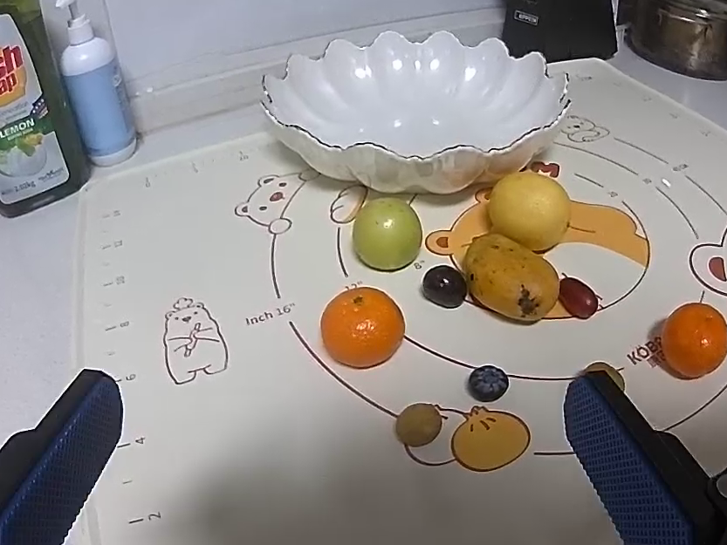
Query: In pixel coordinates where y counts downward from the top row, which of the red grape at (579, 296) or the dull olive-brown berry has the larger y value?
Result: the dull olive-brown berry
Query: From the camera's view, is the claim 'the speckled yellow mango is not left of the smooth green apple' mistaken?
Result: no
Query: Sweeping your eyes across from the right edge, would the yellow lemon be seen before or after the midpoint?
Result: before
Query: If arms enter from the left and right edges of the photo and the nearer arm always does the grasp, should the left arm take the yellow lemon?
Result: no
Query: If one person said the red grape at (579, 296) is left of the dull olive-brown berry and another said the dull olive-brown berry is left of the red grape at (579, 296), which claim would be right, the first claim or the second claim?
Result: the second claim
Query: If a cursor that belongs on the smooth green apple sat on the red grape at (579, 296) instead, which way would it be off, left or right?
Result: right
